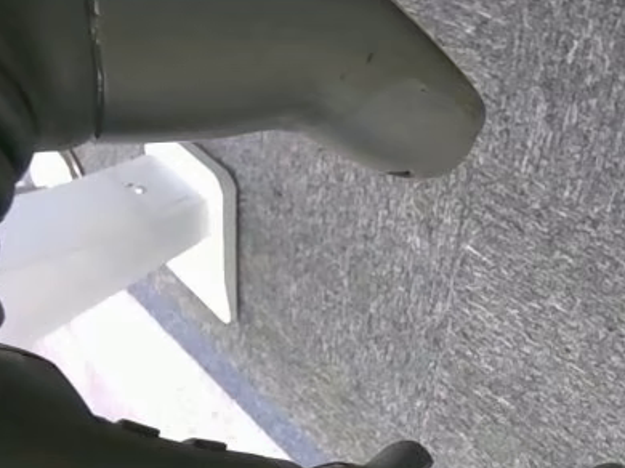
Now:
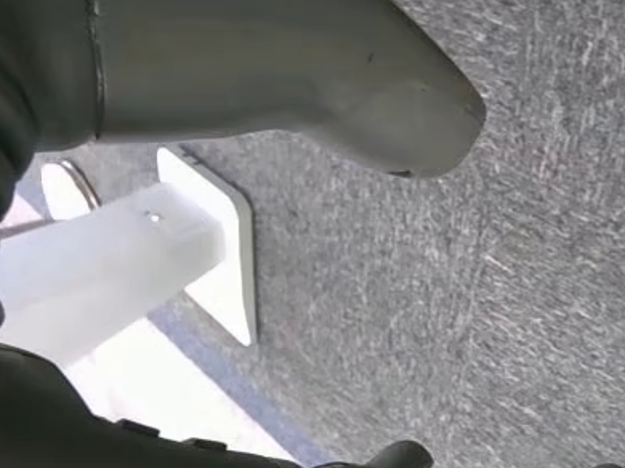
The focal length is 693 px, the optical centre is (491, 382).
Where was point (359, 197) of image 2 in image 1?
[344, 181]
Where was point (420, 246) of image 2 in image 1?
[402, 232]
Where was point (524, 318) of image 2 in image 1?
[501, 308]
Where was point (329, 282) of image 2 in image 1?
[311, 264]
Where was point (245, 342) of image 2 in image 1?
[226, 319]
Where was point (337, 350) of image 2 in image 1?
[317, 332]
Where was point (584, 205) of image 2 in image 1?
[563, 201]
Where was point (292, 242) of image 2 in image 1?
[275, 222]
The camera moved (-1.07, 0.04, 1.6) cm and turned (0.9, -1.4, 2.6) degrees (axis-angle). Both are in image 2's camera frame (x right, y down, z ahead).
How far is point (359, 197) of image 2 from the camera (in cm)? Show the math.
In image 1: (344, 181)
Lens distortion: small
Corrected for the turn = (344, 181) rotated by (-0.9, 1.4, -2.6) degrees = (354, 200)
Shift in x = 354 - 359 = -5 px, too small to triangulate
Depth ~ 103.5 cm
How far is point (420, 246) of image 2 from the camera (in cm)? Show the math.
In image 1: (402, 232)
Lens distortion: small
Corrected for the turn = (402, 232) rotated by (-0.9, 1.4, -2.6) degrees = (413, 248)
Shift in x = 413 - 420 = -7 px, too small to triangulate
Depth ~ 98.8 cm
